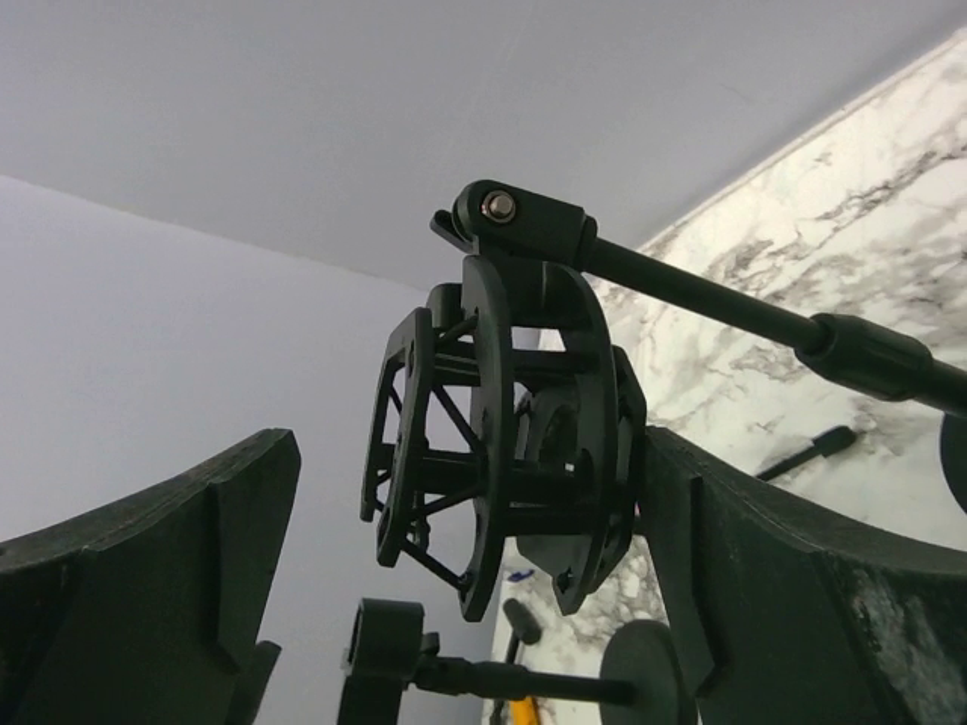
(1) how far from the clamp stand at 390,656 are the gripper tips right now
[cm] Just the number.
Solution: 26.3
